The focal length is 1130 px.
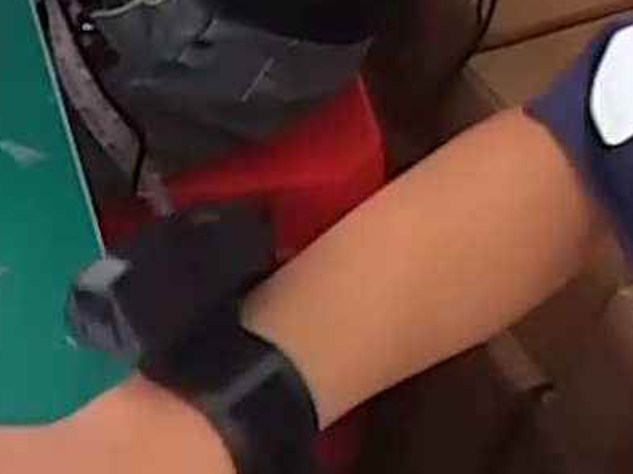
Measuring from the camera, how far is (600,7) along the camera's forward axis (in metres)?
0.995

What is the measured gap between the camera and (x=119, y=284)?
0.329m

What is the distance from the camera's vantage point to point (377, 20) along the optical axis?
84.0 centimetres

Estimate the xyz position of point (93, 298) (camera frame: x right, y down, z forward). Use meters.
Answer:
(-0.066, 0.018, 0.328)

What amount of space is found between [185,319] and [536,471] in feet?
2.170

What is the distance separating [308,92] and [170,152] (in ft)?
0.325

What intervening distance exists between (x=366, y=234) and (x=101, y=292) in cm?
10.9

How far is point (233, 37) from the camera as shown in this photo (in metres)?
0.661

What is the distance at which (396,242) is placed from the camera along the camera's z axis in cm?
40.2

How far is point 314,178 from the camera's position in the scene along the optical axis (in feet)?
2.600

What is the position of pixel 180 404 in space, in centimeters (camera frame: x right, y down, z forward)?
(-4.2, 5.2, 35.0)

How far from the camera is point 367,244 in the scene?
398 millimetres

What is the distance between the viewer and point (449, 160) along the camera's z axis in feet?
1.414

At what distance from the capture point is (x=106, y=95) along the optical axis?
0.633m

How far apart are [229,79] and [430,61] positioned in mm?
310

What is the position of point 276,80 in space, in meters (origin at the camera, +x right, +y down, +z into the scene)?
(-0.026, -0.097, 0.704)
